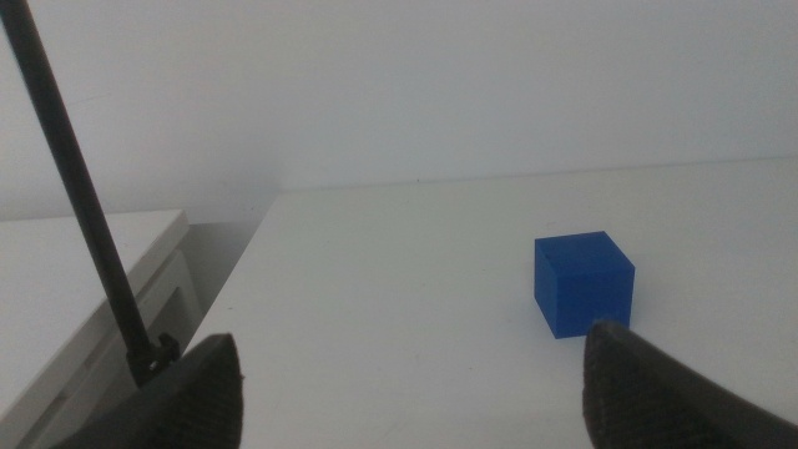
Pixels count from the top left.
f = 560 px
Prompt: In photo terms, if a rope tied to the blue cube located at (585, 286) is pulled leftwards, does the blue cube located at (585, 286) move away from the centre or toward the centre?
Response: toward the centre

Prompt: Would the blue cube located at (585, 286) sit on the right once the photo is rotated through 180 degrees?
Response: no

